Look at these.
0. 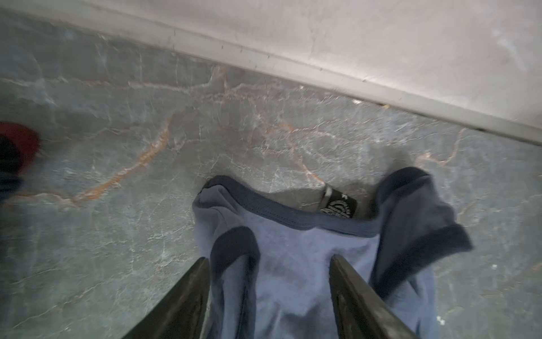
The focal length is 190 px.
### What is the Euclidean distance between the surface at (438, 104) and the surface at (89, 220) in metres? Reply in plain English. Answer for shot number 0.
I'd say 0.376 metres.

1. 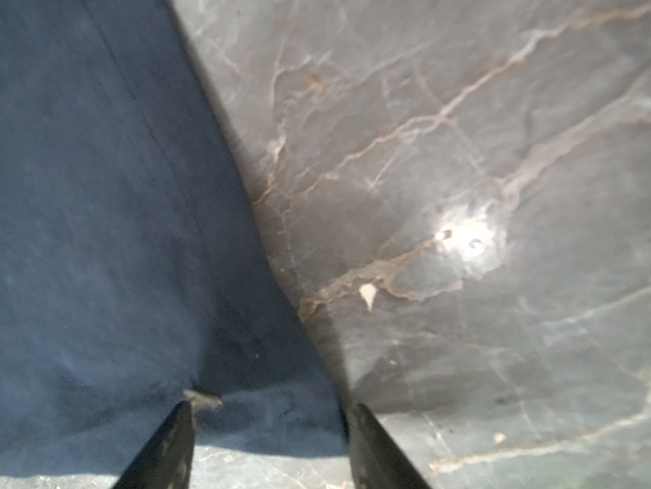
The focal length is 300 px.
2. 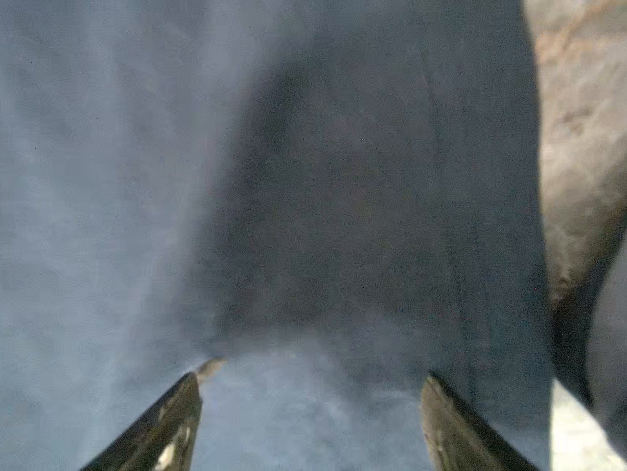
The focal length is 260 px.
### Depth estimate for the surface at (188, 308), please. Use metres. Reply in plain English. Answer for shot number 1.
Estimated at 0.088 metres.

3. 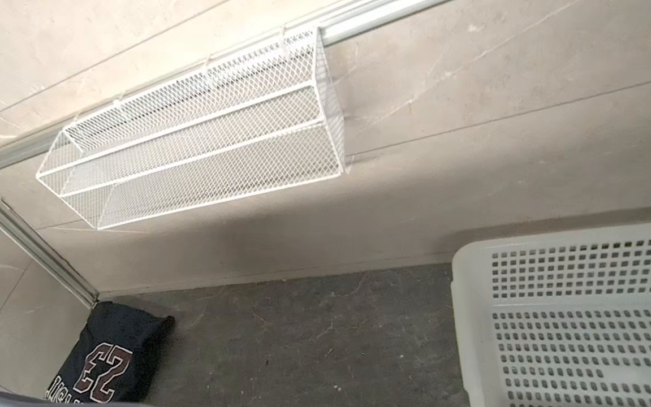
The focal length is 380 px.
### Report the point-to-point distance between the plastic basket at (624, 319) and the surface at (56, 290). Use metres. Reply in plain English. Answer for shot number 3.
~1.083 metres

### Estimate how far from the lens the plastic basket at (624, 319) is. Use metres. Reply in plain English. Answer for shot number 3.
0.585 metres from the camera.

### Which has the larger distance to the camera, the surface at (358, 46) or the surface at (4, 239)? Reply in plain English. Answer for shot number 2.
The surface at (4, 239) is further away.

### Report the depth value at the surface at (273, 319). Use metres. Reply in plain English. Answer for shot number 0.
It's 0.159 metres away.

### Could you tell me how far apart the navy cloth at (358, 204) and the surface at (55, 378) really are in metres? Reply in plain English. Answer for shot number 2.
Roughly 0.151 metres.

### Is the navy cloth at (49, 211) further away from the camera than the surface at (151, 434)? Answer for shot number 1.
No.

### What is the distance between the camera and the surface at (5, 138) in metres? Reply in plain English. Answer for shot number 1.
The depth is 0.070 metres.

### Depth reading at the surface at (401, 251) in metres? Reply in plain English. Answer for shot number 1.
Its depth is about 0.082 metres.

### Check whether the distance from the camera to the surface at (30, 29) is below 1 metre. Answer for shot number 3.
Yes.

